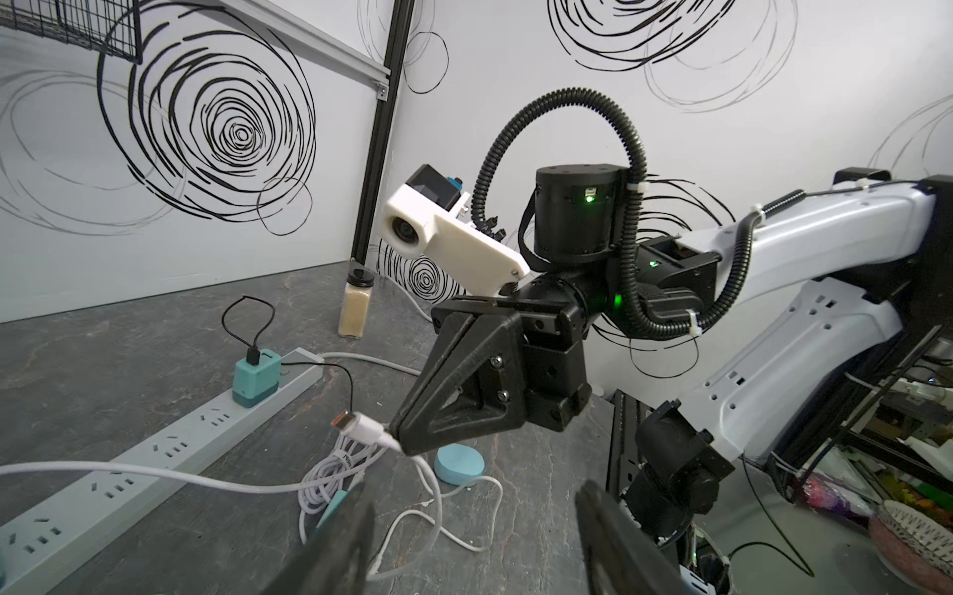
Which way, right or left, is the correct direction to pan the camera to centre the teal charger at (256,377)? left
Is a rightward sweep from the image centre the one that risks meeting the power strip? no
